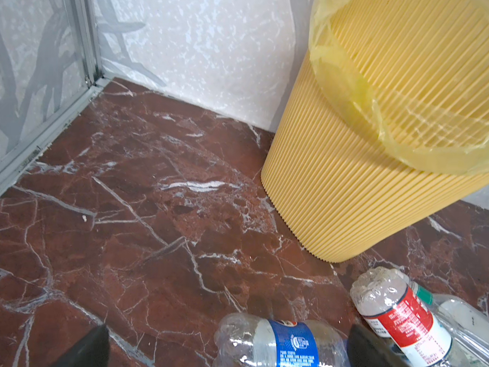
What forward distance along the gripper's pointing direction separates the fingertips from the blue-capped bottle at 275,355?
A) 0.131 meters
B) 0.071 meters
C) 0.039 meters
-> B) 0.071 meters
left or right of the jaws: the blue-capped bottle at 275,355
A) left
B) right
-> B) right
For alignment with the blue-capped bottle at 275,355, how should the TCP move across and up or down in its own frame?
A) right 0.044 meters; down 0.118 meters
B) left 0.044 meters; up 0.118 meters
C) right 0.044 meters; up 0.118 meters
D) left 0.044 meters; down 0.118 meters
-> A) right 0.044 meters; down 0.118 meters
